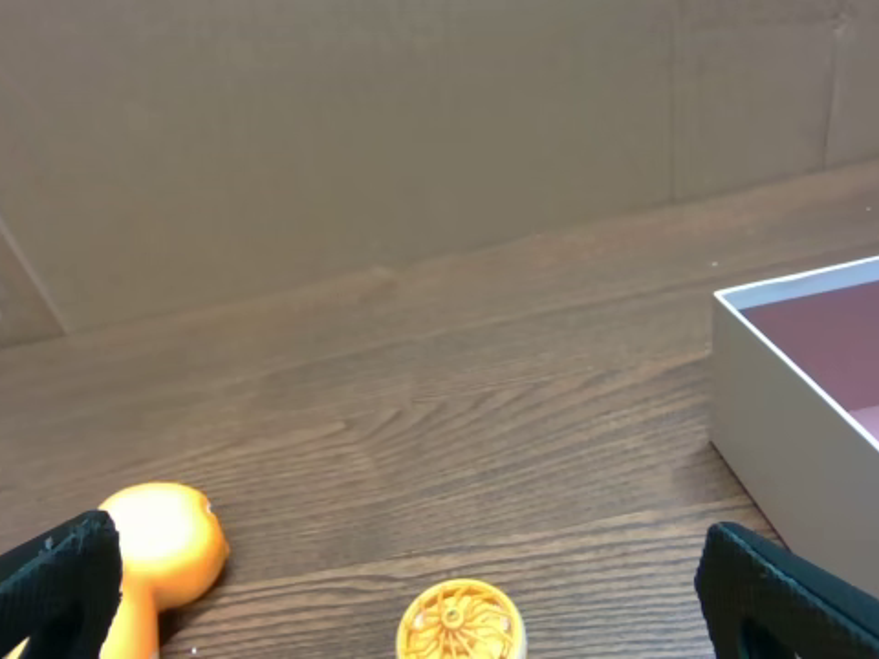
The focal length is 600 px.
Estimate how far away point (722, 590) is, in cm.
8.9
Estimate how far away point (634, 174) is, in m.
0.574
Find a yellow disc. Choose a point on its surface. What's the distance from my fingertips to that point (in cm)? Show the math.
Where the fingertips would meet: pixel (409, 541), depth ≈ 9.5 cm
Yellow disc: pixel (460, 625), depth ≈ 23.5 cm
Forward = object depth − fingertip depth = 23.5 − 9.5 = 14.0 cm
Right of the fingertips ≈ 1.9 cm
Down from the fingertips ≈ 8.3 cm
Straight-line distance = √(forward² + right² + down²) = √(14.0² + 1.9² + 8.3²) = 16.4 cm
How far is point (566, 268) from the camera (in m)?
0.521
